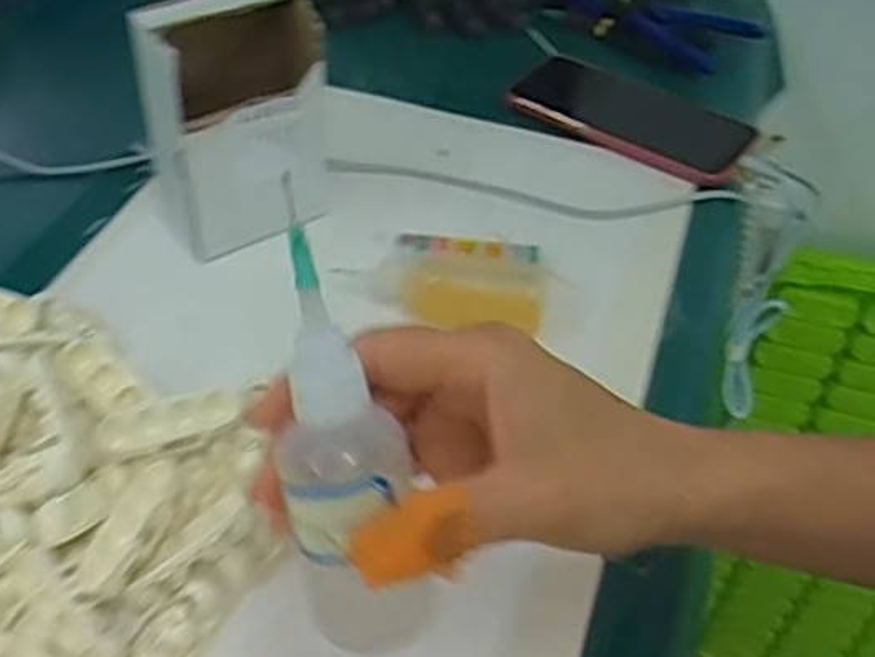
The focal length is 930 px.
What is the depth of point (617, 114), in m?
0.632
